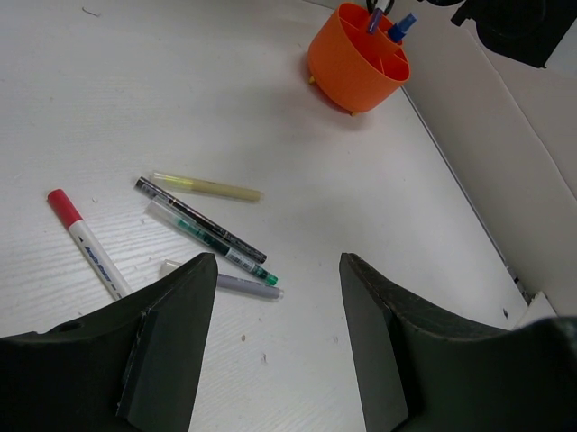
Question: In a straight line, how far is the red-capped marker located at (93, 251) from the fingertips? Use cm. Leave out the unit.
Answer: 18.8

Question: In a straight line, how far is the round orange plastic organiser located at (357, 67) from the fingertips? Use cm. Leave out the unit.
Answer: 41.7

